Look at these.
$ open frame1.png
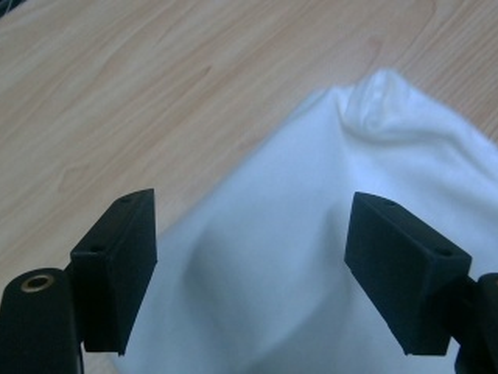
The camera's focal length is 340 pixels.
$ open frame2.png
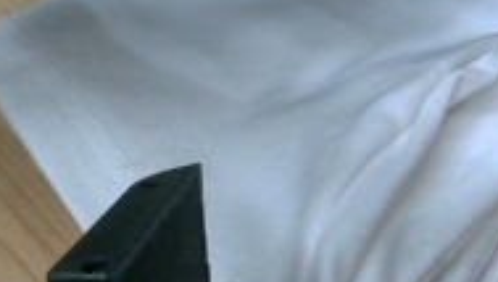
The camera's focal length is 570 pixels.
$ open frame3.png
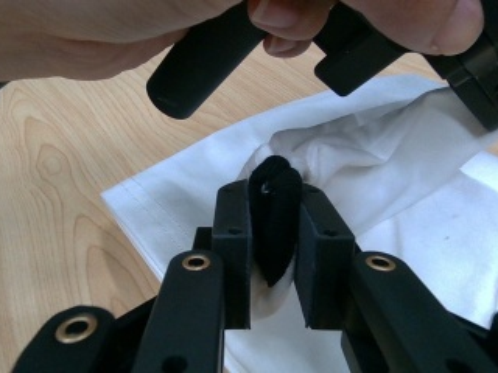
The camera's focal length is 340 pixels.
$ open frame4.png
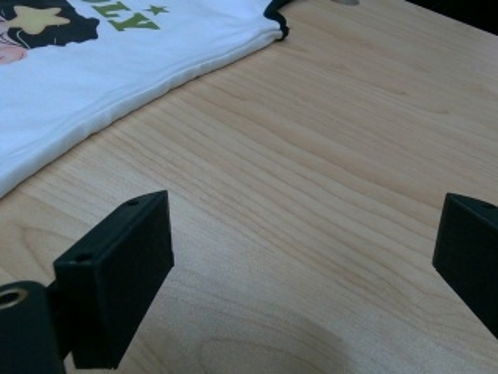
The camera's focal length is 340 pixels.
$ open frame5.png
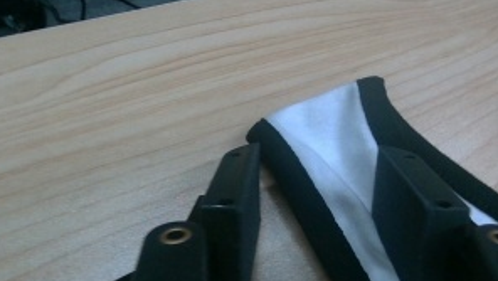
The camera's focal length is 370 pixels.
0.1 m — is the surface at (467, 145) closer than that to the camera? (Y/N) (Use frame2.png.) N
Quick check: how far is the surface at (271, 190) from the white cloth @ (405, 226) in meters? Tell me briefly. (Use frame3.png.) Straight line: 0.117 m.
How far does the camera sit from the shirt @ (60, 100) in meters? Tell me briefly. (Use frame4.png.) Maybe 0.172 m.
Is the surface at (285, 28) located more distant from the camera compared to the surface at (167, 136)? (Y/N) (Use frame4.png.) Y
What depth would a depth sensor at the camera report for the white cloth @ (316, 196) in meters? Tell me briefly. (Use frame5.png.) Estimated at 0.107 m.
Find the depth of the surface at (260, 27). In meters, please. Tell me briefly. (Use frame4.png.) 0.255 m.
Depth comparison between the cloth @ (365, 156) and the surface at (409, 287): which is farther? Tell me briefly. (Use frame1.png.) I'd go with the cloth @ (365, 156).
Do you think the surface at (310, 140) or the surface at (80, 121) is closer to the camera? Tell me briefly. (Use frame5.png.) The surface at (310, 140) is nearer.
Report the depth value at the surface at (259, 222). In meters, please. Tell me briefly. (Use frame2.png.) The depth is 0.135 m.
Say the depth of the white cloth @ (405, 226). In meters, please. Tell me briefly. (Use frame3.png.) I'd say 0.180 m.
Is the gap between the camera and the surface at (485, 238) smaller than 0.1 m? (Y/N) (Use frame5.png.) Y
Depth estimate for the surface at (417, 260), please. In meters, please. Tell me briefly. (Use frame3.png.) It's 0.166 m away.
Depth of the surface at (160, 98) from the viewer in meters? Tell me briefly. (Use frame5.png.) Somewhere near 0.136 m.
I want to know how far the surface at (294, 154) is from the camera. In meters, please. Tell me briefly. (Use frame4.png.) Estimated at 0.178 m.
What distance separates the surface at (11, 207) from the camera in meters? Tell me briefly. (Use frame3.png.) Roughly 0.221 m.
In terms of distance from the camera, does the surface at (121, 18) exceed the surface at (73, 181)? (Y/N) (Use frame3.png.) N
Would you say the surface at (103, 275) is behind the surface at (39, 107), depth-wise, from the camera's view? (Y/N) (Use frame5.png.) N
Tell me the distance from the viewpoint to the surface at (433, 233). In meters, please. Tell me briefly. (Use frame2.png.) It's 0.111 m away.
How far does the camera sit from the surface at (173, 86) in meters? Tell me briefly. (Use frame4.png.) Estimated at 0.200 m.
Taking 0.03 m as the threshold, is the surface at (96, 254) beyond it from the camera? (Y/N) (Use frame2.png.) Y
